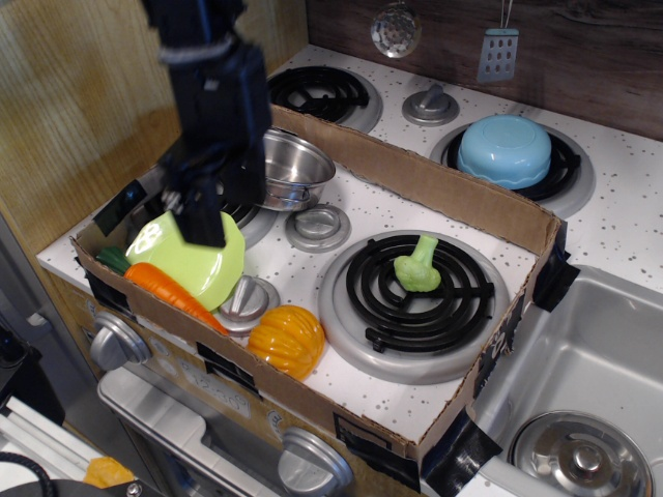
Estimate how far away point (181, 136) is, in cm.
35.3
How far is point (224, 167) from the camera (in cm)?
37.5
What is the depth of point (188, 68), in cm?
33.2
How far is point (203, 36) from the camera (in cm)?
32.4
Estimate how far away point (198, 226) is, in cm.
36.8
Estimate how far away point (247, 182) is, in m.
0.414
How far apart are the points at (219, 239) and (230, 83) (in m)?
0.090
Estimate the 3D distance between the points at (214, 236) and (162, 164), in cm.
5.6
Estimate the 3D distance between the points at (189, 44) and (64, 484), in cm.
21.9
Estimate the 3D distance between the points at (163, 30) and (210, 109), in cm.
4.6
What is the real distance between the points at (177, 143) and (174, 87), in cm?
3.0
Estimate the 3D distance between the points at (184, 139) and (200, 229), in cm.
5.4
